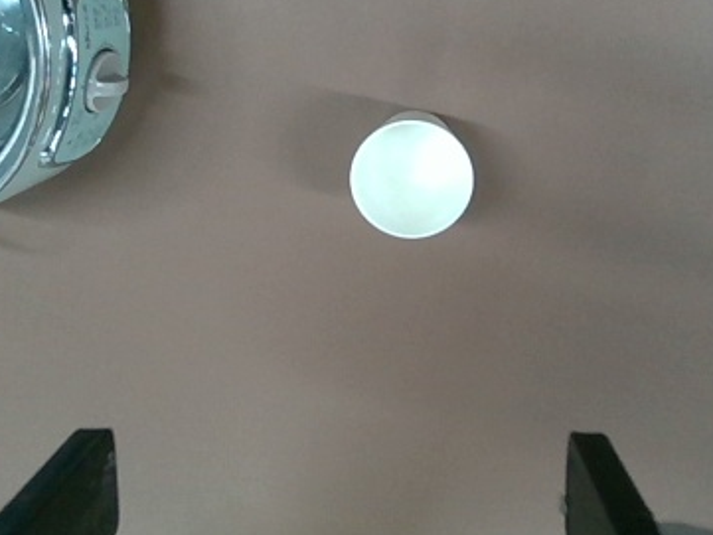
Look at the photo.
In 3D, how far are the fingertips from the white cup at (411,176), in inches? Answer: approximately 12.9 inches
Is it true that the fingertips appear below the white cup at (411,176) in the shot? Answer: yes
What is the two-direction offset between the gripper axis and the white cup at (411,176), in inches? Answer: 0.9 inches right, then 1.5 inches up
